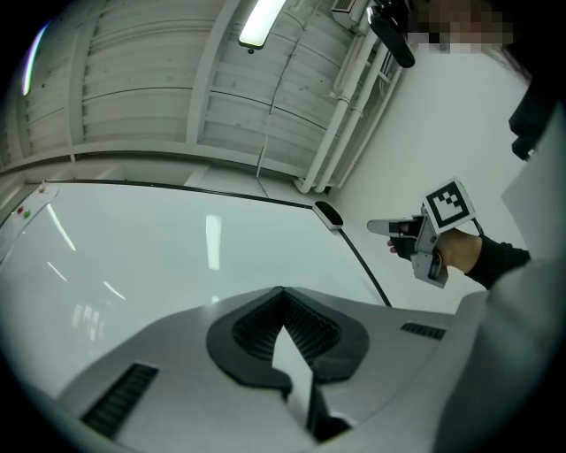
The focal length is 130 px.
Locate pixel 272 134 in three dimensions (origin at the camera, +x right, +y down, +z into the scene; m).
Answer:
(-0.113, -0.969, 1.273)

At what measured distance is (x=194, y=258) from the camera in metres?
0.192

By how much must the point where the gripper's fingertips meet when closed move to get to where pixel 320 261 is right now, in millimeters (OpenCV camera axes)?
(76, 29, 180)

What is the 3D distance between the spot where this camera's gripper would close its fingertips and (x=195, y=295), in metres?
0.145

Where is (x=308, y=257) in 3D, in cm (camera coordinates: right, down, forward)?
(5.5, 7.1, 28.7)

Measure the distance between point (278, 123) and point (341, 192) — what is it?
106.8cm

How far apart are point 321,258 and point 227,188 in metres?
0.950

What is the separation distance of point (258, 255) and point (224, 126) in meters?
1.433

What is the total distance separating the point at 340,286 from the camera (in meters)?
0.255

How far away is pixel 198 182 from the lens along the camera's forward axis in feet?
2.919

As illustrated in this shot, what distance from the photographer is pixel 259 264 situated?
0.766ft

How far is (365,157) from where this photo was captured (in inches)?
48.17

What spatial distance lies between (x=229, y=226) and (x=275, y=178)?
139.1 centimetres

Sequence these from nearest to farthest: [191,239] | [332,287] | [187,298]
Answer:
1. [187,298]
2. [191,239]
3. [332,287]

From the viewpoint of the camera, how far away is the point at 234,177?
1.181m

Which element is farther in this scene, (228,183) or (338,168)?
(338,168)

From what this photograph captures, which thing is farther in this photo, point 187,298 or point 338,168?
point 338,168

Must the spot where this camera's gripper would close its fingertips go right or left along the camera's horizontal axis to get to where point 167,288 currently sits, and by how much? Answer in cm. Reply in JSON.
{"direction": "left", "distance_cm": 17.1}

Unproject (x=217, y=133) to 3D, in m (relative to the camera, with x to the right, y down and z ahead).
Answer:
(-0.655, -0.923, 1.104)

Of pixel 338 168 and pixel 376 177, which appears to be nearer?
pixel 376 177

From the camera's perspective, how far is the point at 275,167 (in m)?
1.335

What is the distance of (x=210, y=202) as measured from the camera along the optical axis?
305 mm

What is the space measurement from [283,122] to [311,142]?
0.413 meters

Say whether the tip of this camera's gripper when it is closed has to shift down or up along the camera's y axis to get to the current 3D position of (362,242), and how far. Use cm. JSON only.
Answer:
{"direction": "down", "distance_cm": 11.2}

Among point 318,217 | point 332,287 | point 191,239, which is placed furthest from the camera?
point 318,217

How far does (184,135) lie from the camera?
3.260 ft

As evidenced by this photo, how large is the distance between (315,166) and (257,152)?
0.658 meters
